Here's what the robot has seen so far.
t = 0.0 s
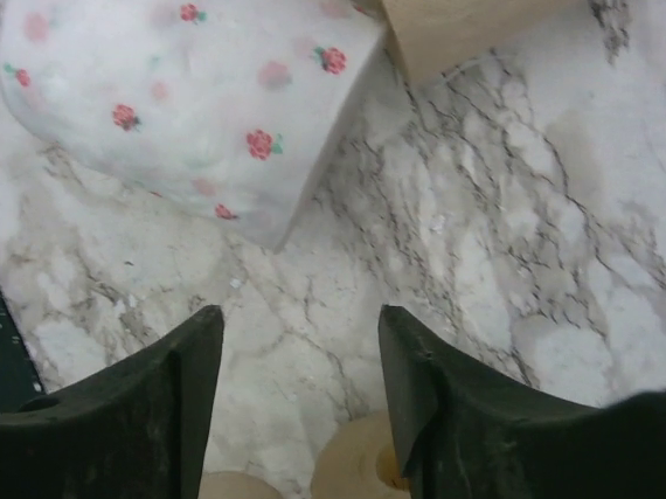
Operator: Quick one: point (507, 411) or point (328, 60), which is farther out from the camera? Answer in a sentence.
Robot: Point (328, 60) is farther.
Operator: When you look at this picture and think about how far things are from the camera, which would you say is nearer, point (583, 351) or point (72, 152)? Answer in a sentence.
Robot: I'd say point (72, 152).
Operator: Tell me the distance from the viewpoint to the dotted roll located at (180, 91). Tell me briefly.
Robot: Maybe 148 millimeters.
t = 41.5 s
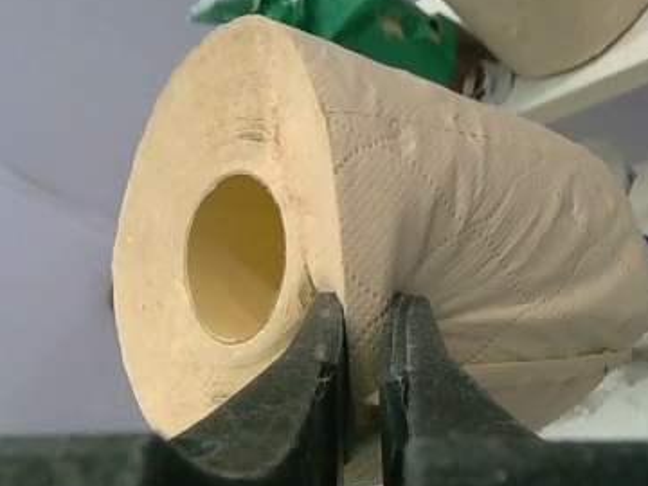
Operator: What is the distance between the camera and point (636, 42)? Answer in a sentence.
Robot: It's 356 millimeters away.
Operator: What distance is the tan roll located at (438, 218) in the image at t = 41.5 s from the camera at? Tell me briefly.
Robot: Depth: 148 millimeters.
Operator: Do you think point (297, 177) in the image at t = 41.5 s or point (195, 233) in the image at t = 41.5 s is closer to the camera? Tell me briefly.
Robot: Point (297, 177) in the image at t = 41.5 s, it seems.
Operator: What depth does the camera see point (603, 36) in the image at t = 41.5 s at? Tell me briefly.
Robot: Looks like 364 millimeters.
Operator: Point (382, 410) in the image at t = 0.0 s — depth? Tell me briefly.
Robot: Somewhere near 287 millimeters.
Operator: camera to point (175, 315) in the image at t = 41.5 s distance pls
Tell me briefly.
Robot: Estimated at 188 millimeters.
